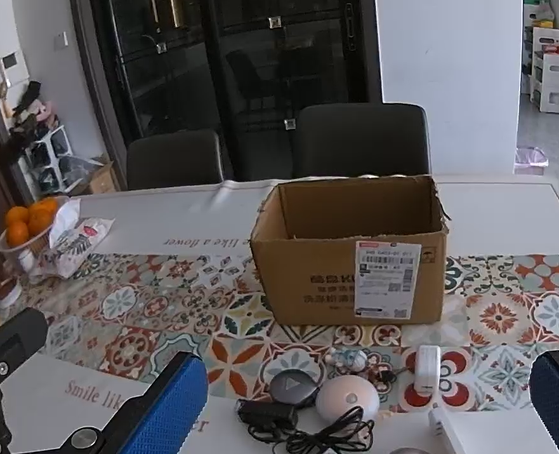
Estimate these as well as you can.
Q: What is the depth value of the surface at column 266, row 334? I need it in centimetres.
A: 54.6 cm from the camera.
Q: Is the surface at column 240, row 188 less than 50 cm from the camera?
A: no
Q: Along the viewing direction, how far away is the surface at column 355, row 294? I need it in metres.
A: It's 0.482 m away.
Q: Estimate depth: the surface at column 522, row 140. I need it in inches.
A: It's 102.5 in away.
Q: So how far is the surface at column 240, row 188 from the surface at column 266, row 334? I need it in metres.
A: Looks like 0.494 m.
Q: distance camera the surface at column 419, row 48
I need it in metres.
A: The depth is 1.402 m.
